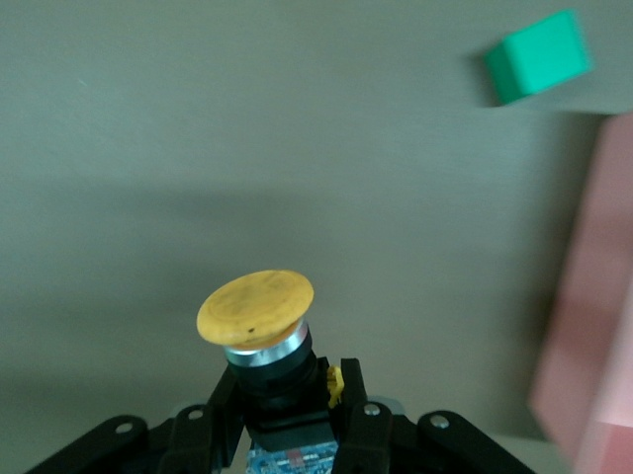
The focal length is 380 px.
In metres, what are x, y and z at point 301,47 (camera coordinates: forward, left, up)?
(0.352, 0.016, 0.176)

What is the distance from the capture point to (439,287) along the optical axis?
38.2 cm

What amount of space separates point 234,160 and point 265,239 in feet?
0.274

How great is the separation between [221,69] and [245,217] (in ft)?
0.468

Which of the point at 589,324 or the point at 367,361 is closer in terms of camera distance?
the point at 589,324

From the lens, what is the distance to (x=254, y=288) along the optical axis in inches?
5.41

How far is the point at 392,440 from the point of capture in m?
0.104

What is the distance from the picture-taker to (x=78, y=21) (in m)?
0.359

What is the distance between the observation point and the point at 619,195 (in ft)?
0.976

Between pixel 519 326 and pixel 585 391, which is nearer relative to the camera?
pixel 585 391

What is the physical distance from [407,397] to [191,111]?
36.7 centimetres

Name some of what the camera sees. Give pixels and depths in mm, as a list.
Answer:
- button [259,320]: 118 mm

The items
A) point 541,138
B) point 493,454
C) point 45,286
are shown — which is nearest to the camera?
point 493,454

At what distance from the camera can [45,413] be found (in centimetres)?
44.1

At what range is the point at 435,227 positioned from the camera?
0.372m

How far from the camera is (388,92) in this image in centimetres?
35.3

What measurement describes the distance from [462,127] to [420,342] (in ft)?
0.707

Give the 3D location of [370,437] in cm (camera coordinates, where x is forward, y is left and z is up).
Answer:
(10.0, -1.4, -5.3)
